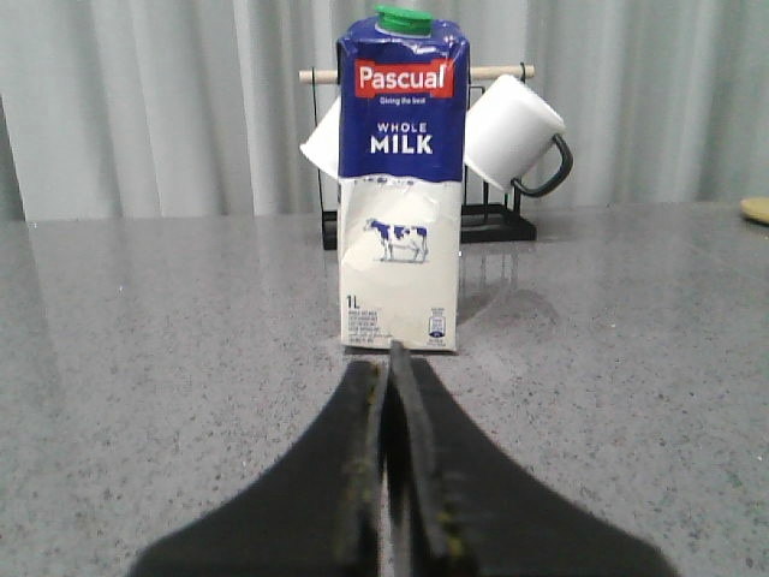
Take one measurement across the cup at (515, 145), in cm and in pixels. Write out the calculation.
Real size ≈ 8.9 cm
Edges: (485, 180), (549, 106)
Apparent size = √((549 − 485)² + (180 − 106)²) = 98 px
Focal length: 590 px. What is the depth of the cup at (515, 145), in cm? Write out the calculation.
Depth = focal length × real size / apparent size = 590 × 8.9 / 98 = 53.6 cm
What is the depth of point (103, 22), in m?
0.705
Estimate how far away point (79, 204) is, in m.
0.762
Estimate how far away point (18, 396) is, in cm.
34.0
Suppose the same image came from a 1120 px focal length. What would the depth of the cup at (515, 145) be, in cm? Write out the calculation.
Depth = focal length × real size / apparent size = 1120 × 8.9 / 98 = 101.7 cm
